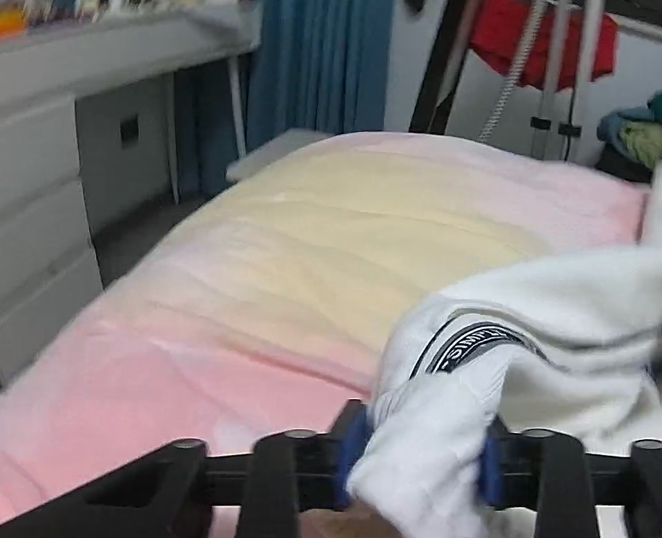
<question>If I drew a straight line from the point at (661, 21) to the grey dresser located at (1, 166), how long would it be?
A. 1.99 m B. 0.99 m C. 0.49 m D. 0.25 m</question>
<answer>A.</answer>
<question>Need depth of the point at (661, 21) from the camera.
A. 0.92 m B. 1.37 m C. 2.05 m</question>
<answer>B.</answer>
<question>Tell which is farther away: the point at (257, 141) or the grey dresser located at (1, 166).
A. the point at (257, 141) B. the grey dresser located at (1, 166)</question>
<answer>A.</answer>
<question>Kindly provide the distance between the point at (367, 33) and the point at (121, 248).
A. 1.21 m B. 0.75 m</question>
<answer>A.</answer>
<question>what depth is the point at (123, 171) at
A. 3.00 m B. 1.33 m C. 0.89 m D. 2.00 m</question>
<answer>D.</answer>
